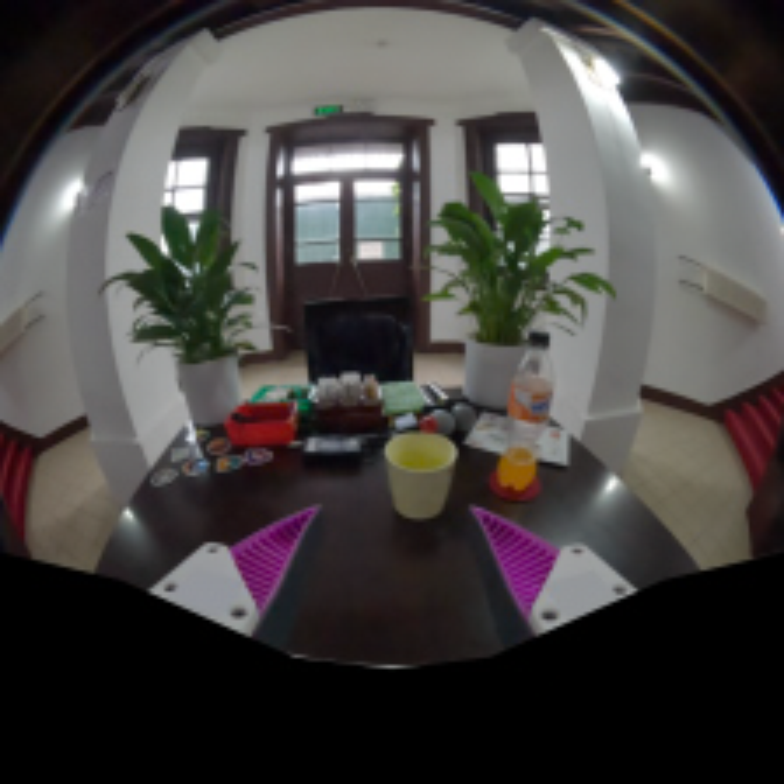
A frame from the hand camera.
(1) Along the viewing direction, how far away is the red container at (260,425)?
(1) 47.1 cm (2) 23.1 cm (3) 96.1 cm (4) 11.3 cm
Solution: 1
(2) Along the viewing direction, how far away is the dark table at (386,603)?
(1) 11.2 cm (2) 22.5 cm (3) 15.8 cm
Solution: 2
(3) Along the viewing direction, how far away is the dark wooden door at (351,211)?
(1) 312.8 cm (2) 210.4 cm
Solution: 1
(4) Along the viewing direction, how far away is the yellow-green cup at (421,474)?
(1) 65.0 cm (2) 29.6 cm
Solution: 2
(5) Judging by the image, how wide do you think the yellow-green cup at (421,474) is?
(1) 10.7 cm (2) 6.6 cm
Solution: 2
